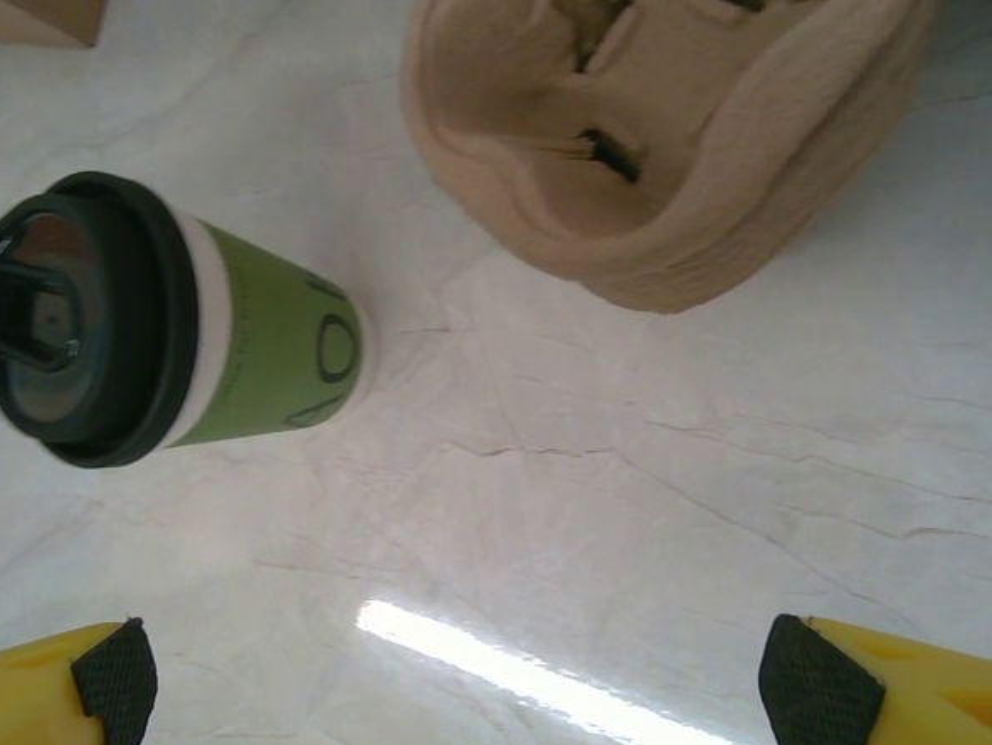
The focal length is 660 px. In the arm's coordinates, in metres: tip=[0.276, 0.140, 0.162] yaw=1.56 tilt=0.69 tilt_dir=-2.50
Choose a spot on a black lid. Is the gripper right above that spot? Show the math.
Black lid: at (78, 286)
Where the gripper would land: (651, 532)
Error right in the image ≈ -0.129 m
Error up in the image ≈ 0.075 m
Image right, in the arm's axes = (cos(yaw), sin(yaw)) = (cos(1.56), sin(1.56)) = (0.011, 1.000)
Image up, in the arm's axes = (-sin(yaw), cos(yaw)) = (-1.000, 0.011)
Move = error right × image right + error up × image up = -0.129 × (0.011, 1.000) + 0.075 × (-1.000, 0.011) = (-0.076, -0.128) m
Target = tip + move = (0.276, 0.140) + (-0.076, -0.128) = (0.200, 0.012) m
Length of the move = √((-0.076)² + (-0.128)²) = 0.149 m
Lined up (within 0.02 m)? 0.149 ≥ 0.02, so no
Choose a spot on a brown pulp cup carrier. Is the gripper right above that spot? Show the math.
Brown pulp cup carrier: at (646, 147)
Where the gripper would land: (651, 532)
Error right in the image ≈ 0.014 m
Error up in the image ≈ 0.109 m
Image right, in the arm's axes = (cos(yaw), sin(yaw)) = (cos(1.56), sin(1.56)) = (0.011, 1.000)
Image up, in the arm's axes = (-sin(yaw), cos(yaw)) = (-1.000, 0.011)
Move = error right × image right + error up × image up = 0.014 × (0.011, 1.000) + 0.109 × (-1.000, 0.011) = (-0.109, 0.015) m
Target = tip + move = (0.276, 0.140) + (-0.109, 0.015) = (0.167, 0.155) m
Length of the move = √((-0.109)² + 0.015²) = 0.110 m
Lined up (within 0.02 m)? 0.110 ≥ 0.02, so no
